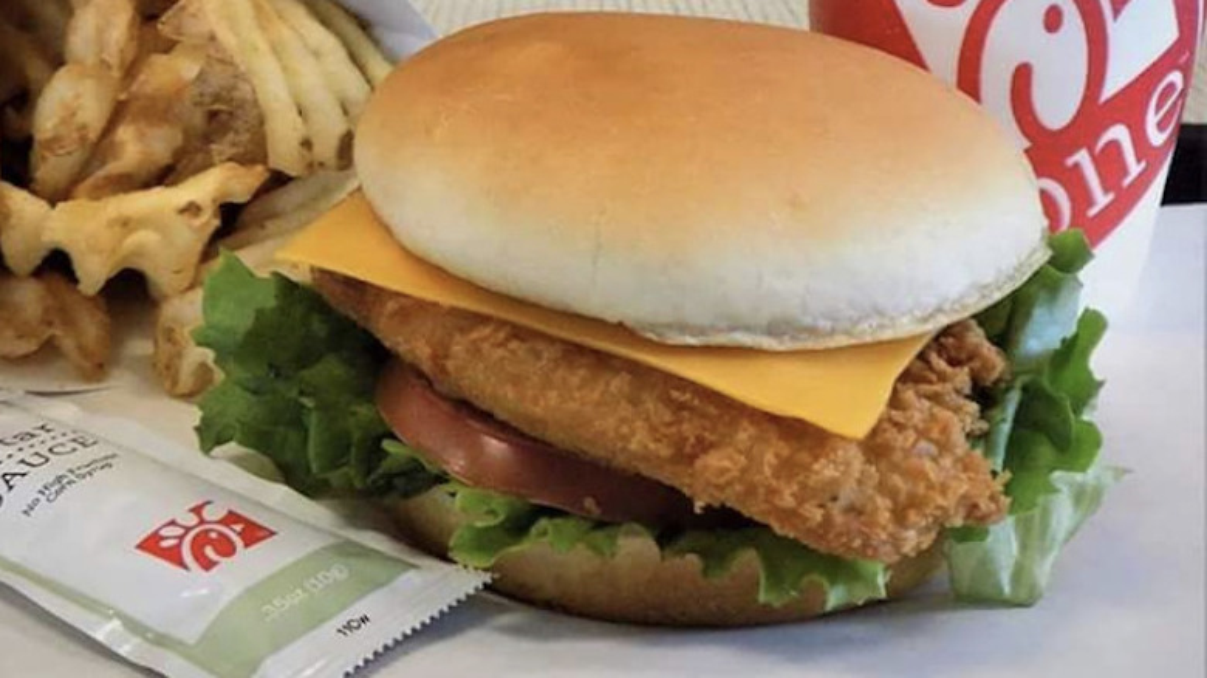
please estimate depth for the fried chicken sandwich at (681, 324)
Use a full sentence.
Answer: Looking through the camera, the fried chicken sandwich at (681, 324) is about 41 cm away.
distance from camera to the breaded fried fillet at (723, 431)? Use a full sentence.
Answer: The scene depth at the breaded fried fillet at (723, 431) is 41 cm.
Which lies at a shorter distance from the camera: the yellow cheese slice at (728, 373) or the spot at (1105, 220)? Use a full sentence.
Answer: Of the yellow cheese slice at (728, 373) and the spot at (1105, 220), nearest the camera position is the yellow cheese slice at (728, 373).
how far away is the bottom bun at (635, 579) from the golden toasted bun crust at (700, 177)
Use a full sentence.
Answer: The real-world distance between the golden toasted bun crust at (700, 177) and the bottom bun at (635, 579) is approximately 7 cm.
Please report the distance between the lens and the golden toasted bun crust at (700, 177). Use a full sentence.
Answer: The golden toasted bun crust at (700, 177) has a depth from the camera of 41 cm.
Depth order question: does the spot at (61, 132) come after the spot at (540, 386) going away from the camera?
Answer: Yes
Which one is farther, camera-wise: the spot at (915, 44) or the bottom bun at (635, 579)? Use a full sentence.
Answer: Between the spot at (915, 44) and the bottom bun at (635, 579), the more distant from the lens is the spot at (915, 44).
